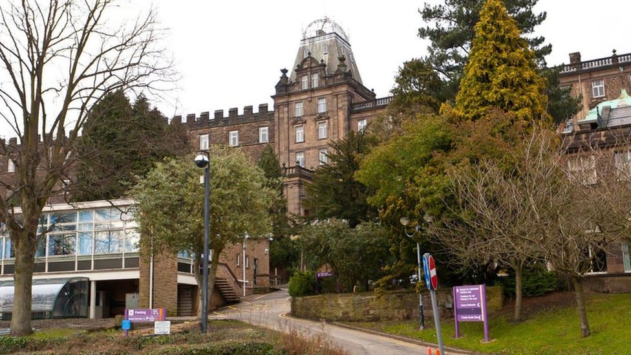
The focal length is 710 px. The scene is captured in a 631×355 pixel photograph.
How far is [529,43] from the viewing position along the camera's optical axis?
43.4m

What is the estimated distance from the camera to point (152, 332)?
2388 cm

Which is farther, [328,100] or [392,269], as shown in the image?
[328,100]

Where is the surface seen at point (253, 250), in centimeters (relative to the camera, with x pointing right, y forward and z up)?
(-412, 4750, -487)

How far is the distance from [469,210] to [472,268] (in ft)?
16.8

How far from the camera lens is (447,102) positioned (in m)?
32.6

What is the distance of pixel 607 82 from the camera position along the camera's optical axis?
218 feet

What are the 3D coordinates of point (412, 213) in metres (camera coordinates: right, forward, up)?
(3.81, 27.88, -1.39)

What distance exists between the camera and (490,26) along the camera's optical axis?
31766 millimetres

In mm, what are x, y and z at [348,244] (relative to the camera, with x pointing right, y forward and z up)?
(1515, 33031, -3090)

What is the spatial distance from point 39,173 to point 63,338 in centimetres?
2539

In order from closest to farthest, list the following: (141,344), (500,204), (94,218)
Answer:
(141,344), (500,204), (94,218)

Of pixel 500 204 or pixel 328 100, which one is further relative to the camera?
pixel 328 100

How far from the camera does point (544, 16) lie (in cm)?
4269

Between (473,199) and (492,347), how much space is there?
15.7ft

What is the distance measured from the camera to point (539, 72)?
127 ft

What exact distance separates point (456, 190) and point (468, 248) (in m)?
2.76

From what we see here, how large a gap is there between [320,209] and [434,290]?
2778cm

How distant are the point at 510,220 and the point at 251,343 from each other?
10301 millimetres

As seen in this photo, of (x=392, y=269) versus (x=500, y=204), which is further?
(x=392, y=269)

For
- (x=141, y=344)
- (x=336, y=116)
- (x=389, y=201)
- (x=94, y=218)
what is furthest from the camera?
(x=336, y=116)

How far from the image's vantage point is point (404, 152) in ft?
97.3

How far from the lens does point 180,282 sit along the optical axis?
121 ft
